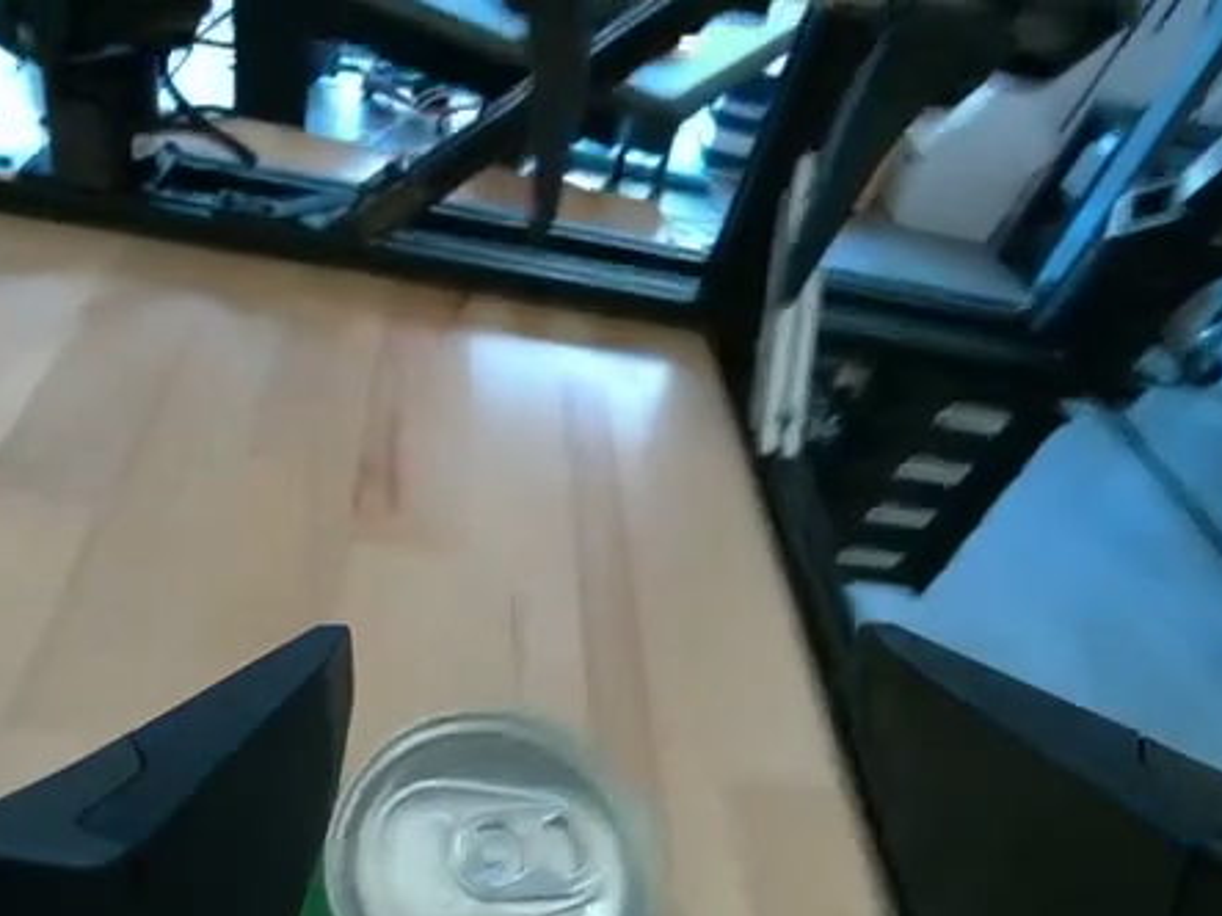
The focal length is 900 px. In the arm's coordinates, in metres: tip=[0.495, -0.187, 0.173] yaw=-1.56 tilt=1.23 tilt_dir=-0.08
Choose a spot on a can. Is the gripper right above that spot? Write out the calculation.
Can: at (481, 895)
Where the gripper would land: (500, 871)
Gap right in the picture: about -0.002 m
Gap up in the picture: about -0.004 m
Picture right, in the arm's axes = (cos(yaw), sin(yaw)) = (cos(-1.56), sin(-1.56)) = (0.011, -1.000)
Picture up, in the arm's axes = (-sin(yaw), cos(yaw)) = (1.000, 0.011)
Move = gap right * picture right + gap up * picture up = -0.002 * (0.011, -1.000) + (-0.004) * (1.000, 0.011) = (-0.004, 0.002) m
New position = tip + move = (0.495, -0.187) + (-0.004, 0.002) = (0.491, -0.185) m
Length of the move = sqrt((-0.004)^2 + 0.002^2) = 0.004 m
Lined up (within 0.02 m)? 0.004 < 0.02, so yes
